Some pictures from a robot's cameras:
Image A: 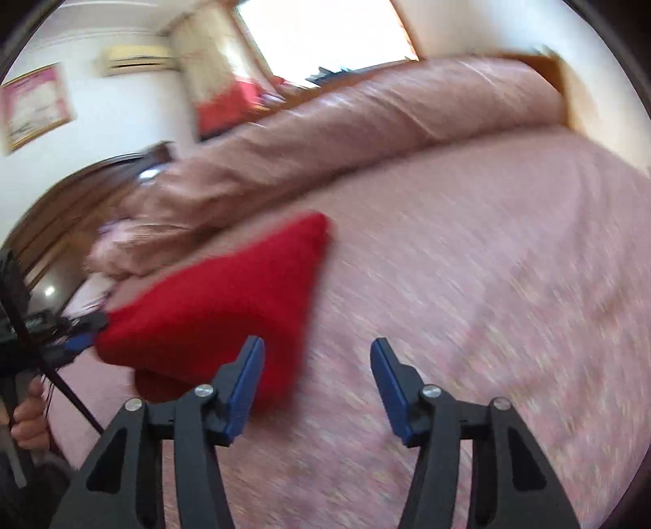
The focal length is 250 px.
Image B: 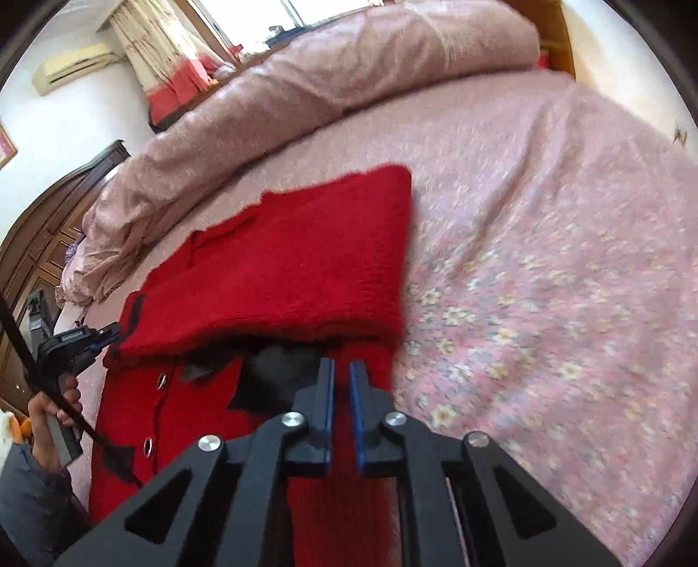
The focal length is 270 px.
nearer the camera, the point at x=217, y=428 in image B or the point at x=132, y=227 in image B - The point at x=217, y=428 in image B
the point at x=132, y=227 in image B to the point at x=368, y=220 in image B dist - 54.3 cm
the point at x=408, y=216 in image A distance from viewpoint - 28.8 cm
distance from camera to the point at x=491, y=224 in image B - 15.7 cm
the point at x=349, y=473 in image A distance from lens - 11.2 cm
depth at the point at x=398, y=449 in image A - 11.3 cm
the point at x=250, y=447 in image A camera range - 14.5 cm
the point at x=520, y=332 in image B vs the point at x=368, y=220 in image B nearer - The point at x=520, y=332 in image B
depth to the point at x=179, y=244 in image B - 41.0 cm
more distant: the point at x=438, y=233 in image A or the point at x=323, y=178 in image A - The point at x=323, y=178 in image A
